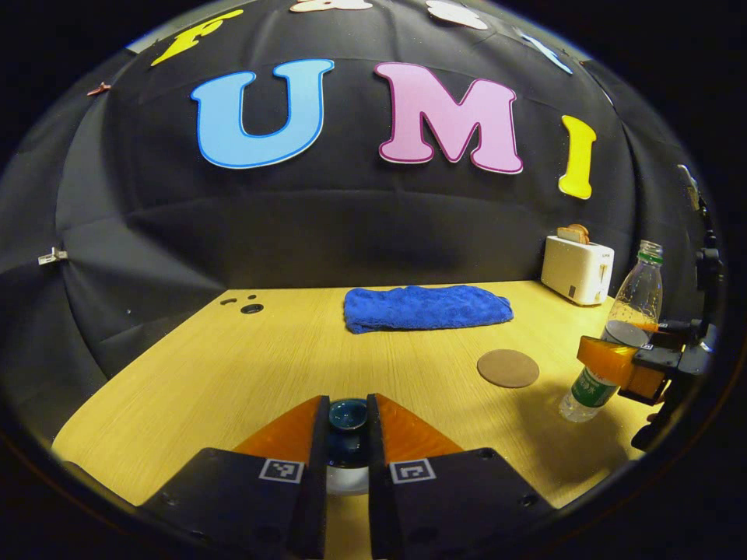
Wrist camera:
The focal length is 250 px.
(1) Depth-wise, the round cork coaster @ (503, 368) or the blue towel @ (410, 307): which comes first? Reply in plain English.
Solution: Of the blue towel @ (410, 307) and the round cork coaster @ (503, 368), the one nearer the lens is the round cork coaster.
